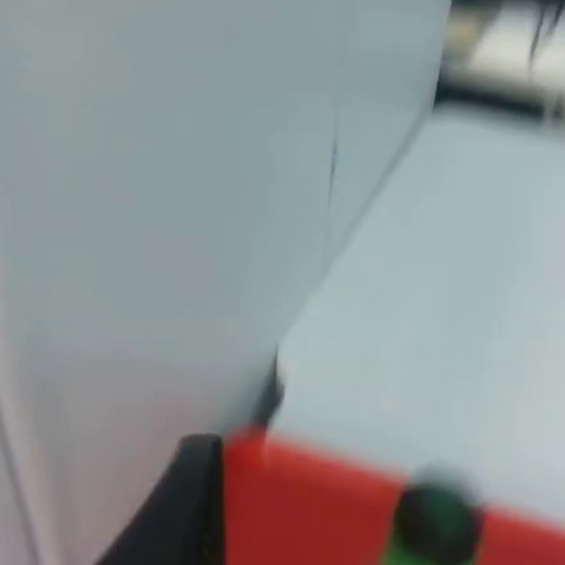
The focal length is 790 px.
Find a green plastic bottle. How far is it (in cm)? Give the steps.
Pixel: (437, 523)
Opposite edges: (393, 523), (482, 523)
Apparent size = 482 - 393 = 89 px
Physical size ≈ 3.1 cm
Distance from the camera = focal length × physical size / apparent size = 790 × 3.1 / 89 = 27.5 cm
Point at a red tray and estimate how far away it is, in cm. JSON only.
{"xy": [301, 507], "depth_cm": 55.7}
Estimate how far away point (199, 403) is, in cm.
54.1
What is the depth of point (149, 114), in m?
0.373
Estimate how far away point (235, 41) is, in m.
0.434
